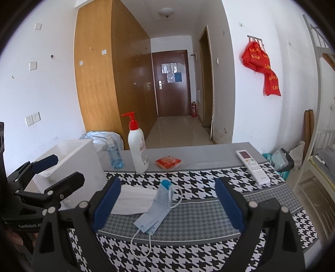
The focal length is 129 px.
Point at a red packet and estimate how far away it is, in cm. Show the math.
Position in the image: (167, 162)
Edges: (158, 166), (178, 158)
Apparent size = sqrt((178 - 158)**2 + (166 - 158)**2) = 22 px
Real size ~ 7.3 cm
Distance from the camera = focal length * real size / apparent size = 129 * 7.3 / 22 = 42.8 cm
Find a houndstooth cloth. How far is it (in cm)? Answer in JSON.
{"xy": [209, 177], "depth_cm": 36.4}
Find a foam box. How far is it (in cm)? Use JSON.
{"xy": [83, 158], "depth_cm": 26.5}
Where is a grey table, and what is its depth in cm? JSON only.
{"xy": [209, 154], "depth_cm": 48.5}
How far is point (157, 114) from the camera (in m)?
3.847
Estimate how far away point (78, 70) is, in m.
1.136
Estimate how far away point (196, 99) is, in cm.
362.8
